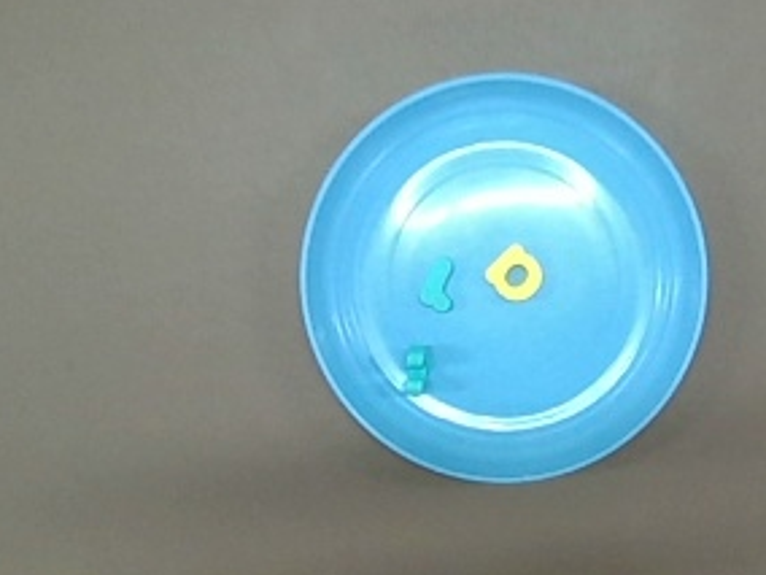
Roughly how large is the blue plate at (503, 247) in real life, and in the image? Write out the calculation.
Real size ~ 19.8 cm
Edge pixels: (504, 74), (504, 481)
Size in pixels = 481 - 74 = 407 px
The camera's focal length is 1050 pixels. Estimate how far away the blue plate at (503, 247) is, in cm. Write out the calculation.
Distance = focal length * real size / size in pixels = 1050 * 19.8 / 407 = 51.1 cm
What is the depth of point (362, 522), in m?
0.549
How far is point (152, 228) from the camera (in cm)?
52.6
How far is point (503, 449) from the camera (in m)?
0.527
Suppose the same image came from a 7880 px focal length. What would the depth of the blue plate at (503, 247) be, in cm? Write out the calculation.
Distance = focal length * real size / size in pixels = 7880 * 19.8 / 407 = 383.4 cm
